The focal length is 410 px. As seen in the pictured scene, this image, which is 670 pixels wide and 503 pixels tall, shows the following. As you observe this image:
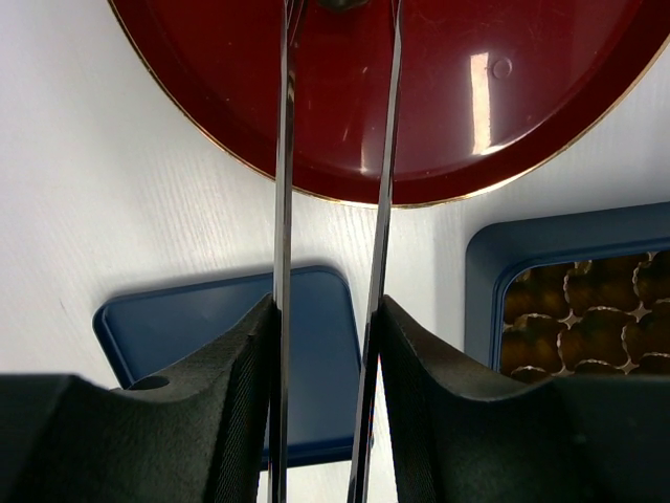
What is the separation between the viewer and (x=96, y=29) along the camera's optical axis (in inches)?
8.81

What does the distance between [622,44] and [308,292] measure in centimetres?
24.0

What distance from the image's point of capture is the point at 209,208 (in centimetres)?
26.8

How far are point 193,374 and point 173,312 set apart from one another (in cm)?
24.2

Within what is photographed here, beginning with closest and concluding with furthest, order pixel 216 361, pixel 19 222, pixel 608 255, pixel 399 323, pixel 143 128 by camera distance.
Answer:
pixel 216 361 < pixel 399 323 < pixel 608 255 < pixel 143 128 < pixel 19 222

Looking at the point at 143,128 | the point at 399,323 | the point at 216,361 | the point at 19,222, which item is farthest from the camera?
the point at 19,222

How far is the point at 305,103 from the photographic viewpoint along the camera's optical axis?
240mm

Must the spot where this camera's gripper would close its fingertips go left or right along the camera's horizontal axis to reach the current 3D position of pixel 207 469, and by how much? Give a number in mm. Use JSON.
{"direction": "left", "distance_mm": 17}

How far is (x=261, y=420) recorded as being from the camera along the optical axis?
97 millimetres

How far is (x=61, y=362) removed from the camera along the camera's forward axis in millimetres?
316

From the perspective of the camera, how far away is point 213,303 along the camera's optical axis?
298mm

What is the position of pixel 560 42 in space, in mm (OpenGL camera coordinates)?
(127, 119, -230)

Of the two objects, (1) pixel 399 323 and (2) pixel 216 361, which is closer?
(2) pixel 216 361

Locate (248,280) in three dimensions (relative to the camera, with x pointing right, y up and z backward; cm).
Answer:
(-6.1, -1.8, -28.7)

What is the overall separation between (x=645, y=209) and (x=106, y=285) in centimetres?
37.2

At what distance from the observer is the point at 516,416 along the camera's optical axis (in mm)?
41

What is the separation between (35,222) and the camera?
269 mm

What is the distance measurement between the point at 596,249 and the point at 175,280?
0.267 m

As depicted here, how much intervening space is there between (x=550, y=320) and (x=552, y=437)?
25.4 centimetres

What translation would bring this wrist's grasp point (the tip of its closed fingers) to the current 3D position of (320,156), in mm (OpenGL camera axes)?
(-6, 78, -103)

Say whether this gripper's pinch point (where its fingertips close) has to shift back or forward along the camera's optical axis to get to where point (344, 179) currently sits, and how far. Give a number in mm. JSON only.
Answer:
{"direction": "forward", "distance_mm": 105}

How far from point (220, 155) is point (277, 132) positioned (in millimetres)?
40

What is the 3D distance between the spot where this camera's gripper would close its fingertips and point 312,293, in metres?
0.147

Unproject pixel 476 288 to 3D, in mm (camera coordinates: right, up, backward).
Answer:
(92, -23, -269)

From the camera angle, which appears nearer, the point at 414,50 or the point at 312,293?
the point at 414,50

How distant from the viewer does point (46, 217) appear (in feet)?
0.876

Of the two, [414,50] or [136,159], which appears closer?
[414,50]
